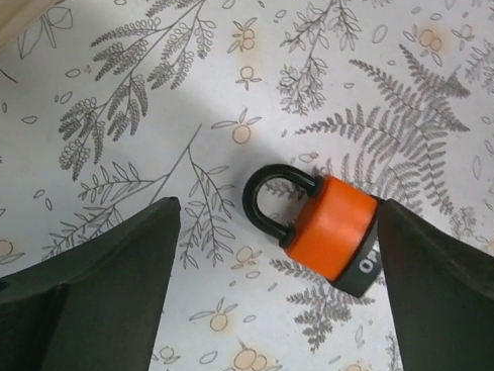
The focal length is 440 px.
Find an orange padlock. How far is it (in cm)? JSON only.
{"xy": [329, 225], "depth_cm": 19.2}
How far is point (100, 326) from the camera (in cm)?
8.9
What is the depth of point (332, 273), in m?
0.196
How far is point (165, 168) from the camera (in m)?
0.188
